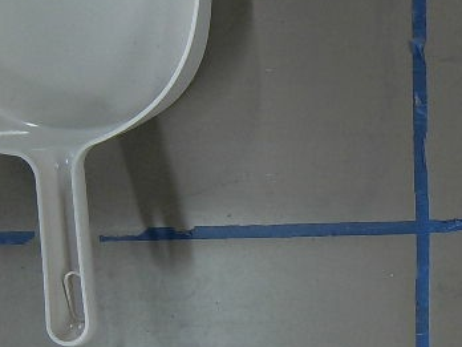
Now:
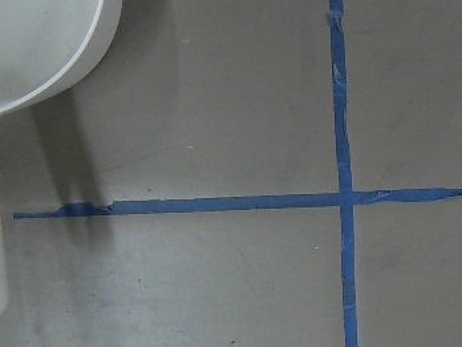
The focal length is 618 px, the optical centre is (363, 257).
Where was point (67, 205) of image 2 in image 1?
[150, 229]
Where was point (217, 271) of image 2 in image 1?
[292, 296]
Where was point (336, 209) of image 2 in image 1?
[412, 237]
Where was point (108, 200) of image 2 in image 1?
[189, 224]
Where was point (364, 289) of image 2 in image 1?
[438, 317]
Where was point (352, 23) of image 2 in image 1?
[434, 51]
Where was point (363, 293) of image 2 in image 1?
[437, 321]
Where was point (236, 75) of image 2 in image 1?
[317, 103]
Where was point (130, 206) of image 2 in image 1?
[210, 231]
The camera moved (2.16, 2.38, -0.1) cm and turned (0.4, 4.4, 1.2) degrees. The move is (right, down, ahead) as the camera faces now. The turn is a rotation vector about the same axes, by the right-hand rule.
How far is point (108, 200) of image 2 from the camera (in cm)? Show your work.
Match in image 1: (189, 224)
Lens distortion: small
Corrected for the turn = (189, 224) rotated by (-0.4, -4.4, -1.2) degrees = (136, 232)
Shift in y = 232 - 200 = 32 px
Pixels from centre = 232 - 257 = -25 px
Depth = (focal length · move down - pixels from centre · move ahead) / shift = (618 · 2.38 - (-25) · (-0.1)) / 32 = (1470.84 - 2.5) / 32 = 1468.34 / 32 = 45.9 cm
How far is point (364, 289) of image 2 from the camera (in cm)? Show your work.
Match in image 1: (438, 317)
Lens distortion: small
Corrected for the turn = (438, 317) rotated by (-0.4, -4.4, -1.2) degrees = (392, 320)
Shift in y = 320 - 289 = 31 px
Pixels from centre = 320 - 257 = 63 px
Depth = (focal length · move down - pixels from centre · move ahead) / shift = (618 · 2.38 - 63 · (-0.1)) / 31 = (1470.84 - (-6.3)) / 31 = 1477.14 / 31 = 47.6 cm
